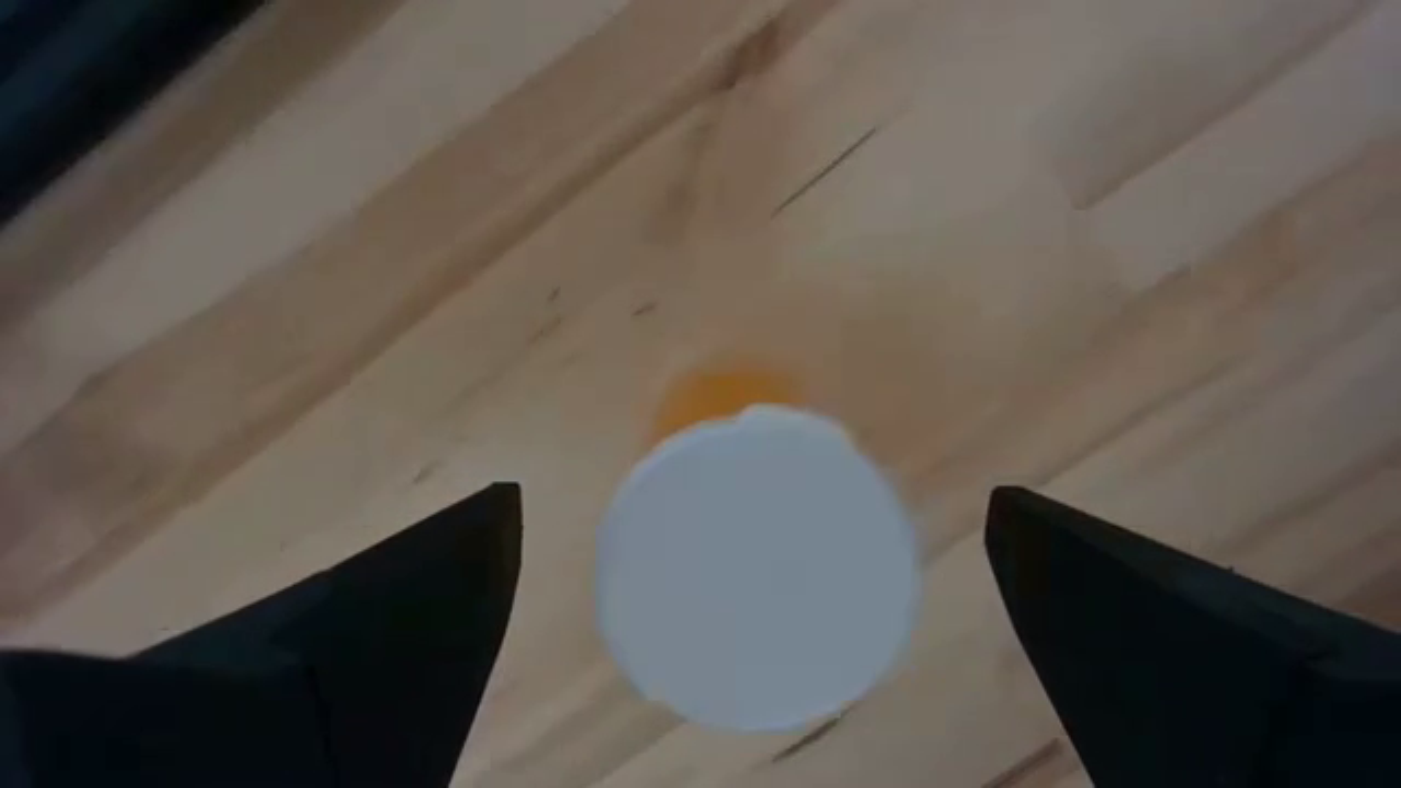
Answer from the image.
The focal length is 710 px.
Teleop here, how wide is the white cap so I can set the jaws? Measure in centimetres.
I'd put it at 4.3 centimeters.
